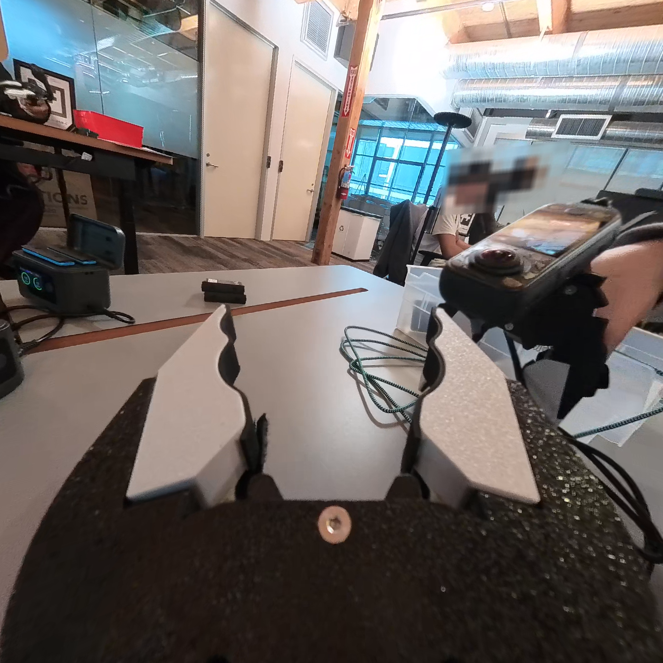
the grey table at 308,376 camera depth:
285 mm
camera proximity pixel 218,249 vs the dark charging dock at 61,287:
the dark charging dock at 61,287
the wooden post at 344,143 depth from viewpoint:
3256 mm
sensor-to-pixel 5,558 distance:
119 mm
